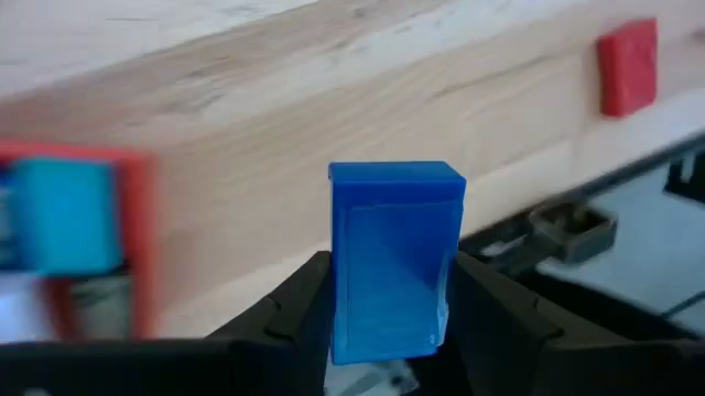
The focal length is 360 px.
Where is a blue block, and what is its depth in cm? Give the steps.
Position in the image: (398, 198)
Opposite edges: (333, 263), (451, 262)
Apparent span = sqrt((451 - 333)^2 + (263 - 262)^2) = 118 px
Real span: about 3.2 cm
Depth = focal length * real span / apparent span = 360 * 3.2 / 118 = 9.8 cm
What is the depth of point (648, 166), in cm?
29.1
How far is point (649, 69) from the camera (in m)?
0.241
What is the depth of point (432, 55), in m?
0.213
